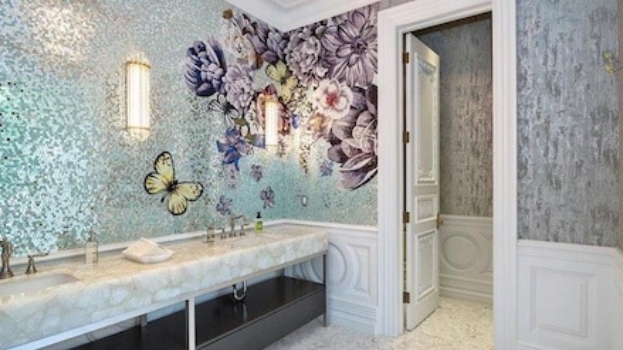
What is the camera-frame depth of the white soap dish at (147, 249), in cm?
188.6
